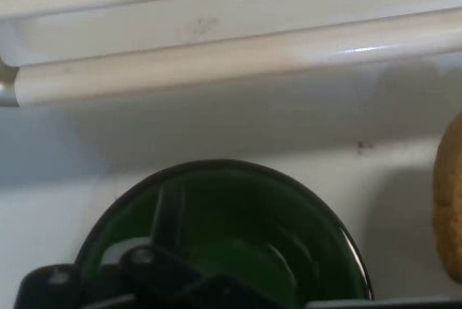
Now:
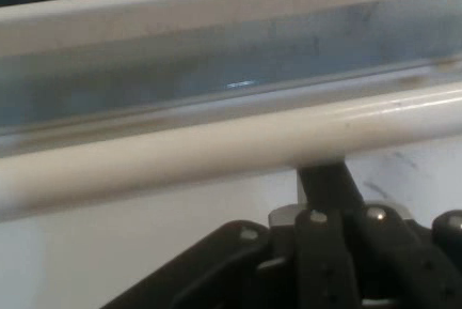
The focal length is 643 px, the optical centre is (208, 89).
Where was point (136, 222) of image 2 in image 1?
out of view
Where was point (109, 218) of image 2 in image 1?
out of view
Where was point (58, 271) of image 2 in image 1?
out of view
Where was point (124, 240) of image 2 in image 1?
out of view
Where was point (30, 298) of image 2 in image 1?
out of view
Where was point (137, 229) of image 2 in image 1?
out of view
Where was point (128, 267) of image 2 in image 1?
out of view
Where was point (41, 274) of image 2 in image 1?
out of view
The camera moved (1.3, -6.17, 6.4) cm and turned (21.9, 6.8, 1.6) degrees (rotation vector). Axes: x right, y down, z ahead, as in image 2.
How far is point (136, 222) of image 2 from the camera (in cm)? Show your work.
In image 1: out of view, so can't triangulate
Estimated depth ≈ 42.5 cm
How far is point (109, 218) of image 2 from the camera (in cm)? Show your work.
In image 1: out of view, so can't triangulate
Estimated depth ≈ 42.7 cm
